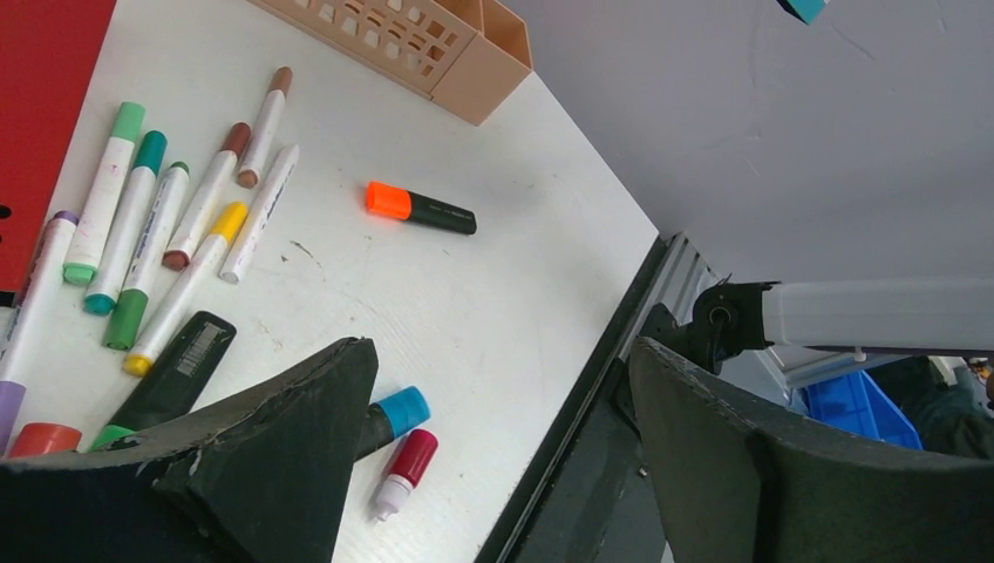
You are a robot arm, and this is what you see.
If this photo were flipped vertically, top to bottom, would the red binder be on the right or left side of the blue cap at pixel [404, 405]?
a. left
b. right
a.
Sweeping a sheet leftward across the whole view, which ends up covered first: the red binder or the blue cap at pixel [404, 405]?
a. the red binder
b. the blue cap
b.
